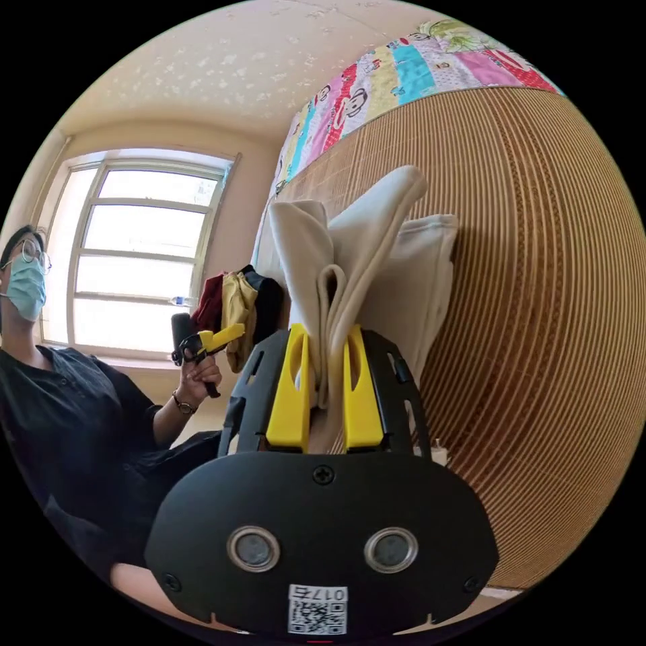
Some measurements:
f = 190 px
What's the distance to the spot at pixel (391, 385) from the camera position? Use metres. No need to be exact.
about 0.08 meters

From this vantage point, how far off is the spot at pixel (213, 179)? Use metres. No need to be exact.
about 1.27 meters

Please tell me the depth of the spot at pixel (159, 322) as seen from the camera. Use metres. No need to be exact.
about 1.32 meters

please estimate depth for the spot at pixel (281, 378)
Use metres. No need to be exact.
about 0.08 meters

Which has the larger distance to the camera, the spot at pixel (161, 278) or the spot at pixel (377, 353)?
the spot at pixel (161, 278)

